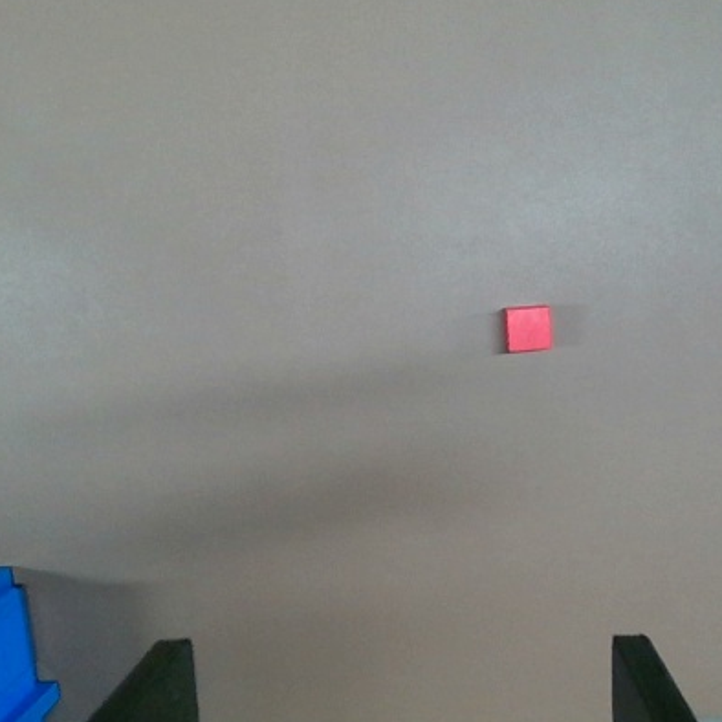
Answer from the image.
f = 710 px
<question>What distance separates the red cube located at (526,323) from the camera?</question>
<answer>594 millimeters</answer>
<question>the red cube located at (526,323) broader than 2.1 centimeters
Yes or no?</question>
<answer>yes</answer>
